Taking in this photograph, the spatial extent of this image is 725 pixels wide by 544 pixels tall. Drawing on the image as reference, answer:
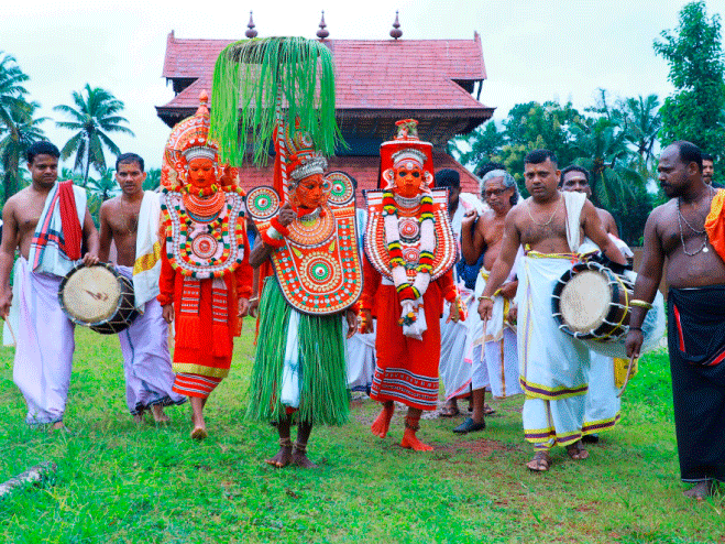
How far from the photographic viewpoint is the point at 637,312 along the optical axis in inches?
175

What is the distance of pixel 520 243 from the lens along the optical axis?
5453 millimetres

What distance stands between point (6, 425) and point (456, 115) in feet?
41.5

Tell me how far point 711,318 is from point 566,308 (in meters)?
1.00

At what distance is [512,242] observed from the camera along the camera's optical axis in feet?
17.9

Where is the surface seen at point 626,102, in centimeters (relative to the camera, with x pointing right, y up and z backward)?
(1703, 1089, -4682)

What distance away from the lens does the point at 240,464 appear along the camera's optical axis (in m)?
4.75

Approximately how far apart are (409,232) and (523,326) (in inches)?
42.3

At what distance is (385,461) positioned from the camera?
16.7 ft

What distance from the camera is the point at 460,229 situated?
22.4 feet

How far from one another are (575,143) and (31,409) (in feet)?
128

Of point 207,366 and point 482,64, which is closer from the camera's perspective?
point 207,366

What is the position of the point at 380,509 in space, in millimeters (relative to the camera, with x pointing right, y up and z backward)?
(97, -1308, -4008)

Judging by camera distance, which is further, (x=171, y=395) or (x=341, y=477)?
(x=171, y=395)

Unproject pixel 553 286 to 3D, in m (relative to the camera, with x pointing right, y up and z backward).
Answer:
(1.33, -0.10, -5.06)

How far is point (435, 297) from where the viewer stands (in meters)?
5.55

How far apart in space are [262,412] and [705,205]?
116 inches

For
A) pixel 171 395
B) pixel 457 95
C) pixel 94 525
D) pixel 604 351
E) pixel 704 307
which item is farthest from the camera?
pixel 457 95

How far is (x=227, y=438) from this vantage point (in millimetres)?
5468

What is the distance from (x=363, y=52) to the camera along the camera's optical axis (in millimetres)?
18750

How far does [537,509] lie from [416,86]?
14375 mm

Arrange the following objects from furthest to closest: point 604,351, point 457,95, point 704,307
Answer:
point 457,95
point 604,351
point 704,307

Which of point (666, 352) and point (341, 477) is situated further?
point (666, 352)
